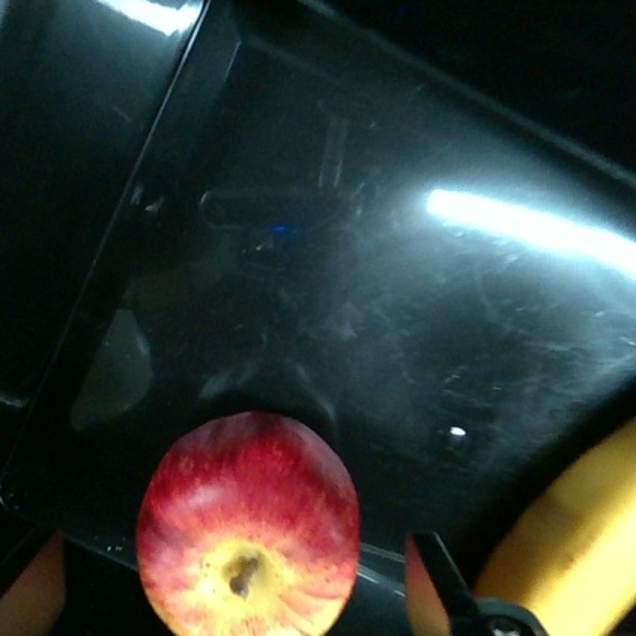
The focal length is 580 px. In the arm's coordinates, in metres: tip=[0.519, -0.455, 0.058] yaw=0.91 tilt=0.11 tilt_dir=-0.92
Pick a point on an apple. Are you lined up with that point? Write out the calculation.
Apple: at (247, 526)
Spot straight below the gripper: (234, 562)
Error right in the picture ≈ 0.004 m
Error up in the picture ≈ 0.013 m
Picture right, in the arm's axes = (cos(yaw), sin(yaw)) = (cos(0.91), sin(0.91)) = (0.614, 0.790)
Picture up, in the arm's axes = (-sin(yaw), cos(yaw)) = (-0.790, 0.614)
Move = error right · picture right + error up · picture up = 0.004 · (0.614, 0.790) + 0.013 · (-0.790, 0.614) = (-0.008, 0.011) m
Target = tip + move = (0.519, -0.455) + (-0.008, 0.011) = (0.511, -0.444) m
Length of the move = √((-0.008)² + 0.011²) = 0.014 m
Lined up (within 0.02 m)? 0.014 < 0.02, so yes
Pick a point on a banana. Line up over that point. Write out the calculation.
Banana: at (635, 507)
Spot straight below the gripper: (234, 562)
Error right in the picture ≈ 0.126 m
Error up in the picture ≈ 0.003 m
Picture right, in the arm's axes = (cos(yaw), sin(yaw)) = (cos(0.91), sin(0.91)) = (0.614, 0.790)
Picture up, in the arm's axes = (-sin(yaw), cos(yaw)) = (-0.790, 0.614)
Move = error right · picture right + error up · picture up = 0.126 · (0.614, 0.790) + 0.003 · (-0.790, 0.614) = (0.075, 0.101) m
Target = tip + move = (0.519, -0.455) + (0.075, 0.101) = (0.594, -0.354) m
Length of the move = √(0.075² + 0.101²) = 0.126 m
Already lined up (within 0.02 m)? 0.126 ≥ 0.02, so no
